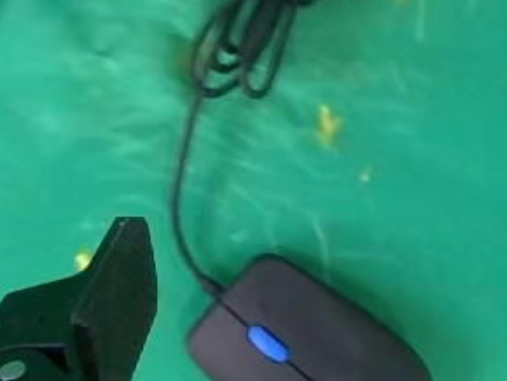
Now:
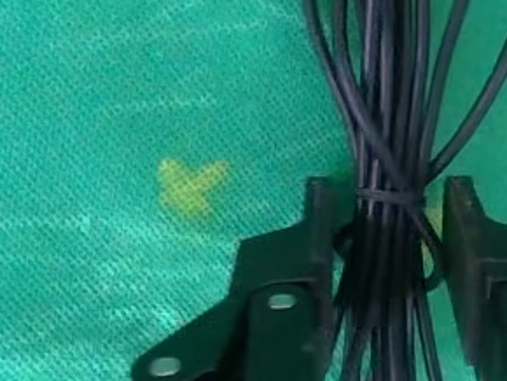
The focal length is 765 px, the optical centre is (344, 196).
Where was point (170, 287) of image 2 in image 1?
out of view
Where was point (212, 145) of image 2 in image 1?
out of view
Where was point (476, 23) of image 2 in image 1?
out of view
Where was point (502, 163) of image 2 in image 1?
out of view
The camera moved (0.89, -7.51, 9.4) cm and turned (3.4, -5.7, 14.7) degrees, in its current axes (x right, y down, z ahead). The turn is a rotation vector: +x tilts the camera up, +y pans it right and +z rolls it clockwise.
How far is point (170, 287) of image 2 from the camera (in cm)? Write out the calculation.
In image 1: out of view, so can't triangulate
Depth by eye ≈ 16.2 cm
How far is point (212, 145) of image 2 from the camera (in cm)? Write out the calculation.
In image 1: out of view, so can't triangulate
Depth by eye ≈ 15.9 cm
